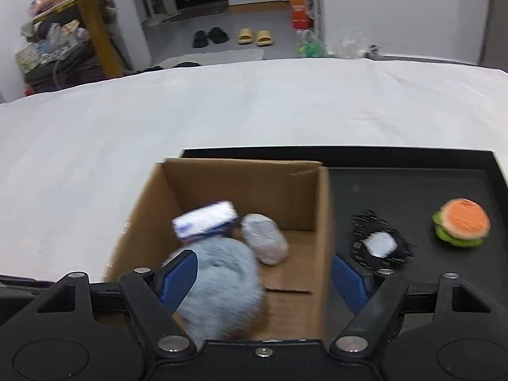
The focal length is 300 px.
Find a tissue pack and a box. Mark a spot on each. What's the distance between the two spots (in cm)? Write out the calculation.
Tissue pack: pixel (206, 219), depth ≈ 24.6 cm
Box: pixel (321, 240), depth ≈ 19.7 cm
Gap across the image ≈ 8.6 cm
Depth gap = 24.6 − 19.7 = 4.9 cm
Distance = √(gap across the image² + depth gap²) = √(8.6² + 4.9²) = 9.9 cm
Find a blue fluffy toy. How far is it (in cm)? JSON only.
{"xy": [221, 291], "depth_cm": 20.8}
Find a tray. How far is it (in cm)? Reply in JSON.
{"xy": [500, 175], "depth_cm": 28.6}
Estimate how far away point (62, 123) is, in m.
0.59
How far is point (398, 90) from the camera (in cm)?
49.3
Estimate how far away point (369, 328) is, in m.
0.06
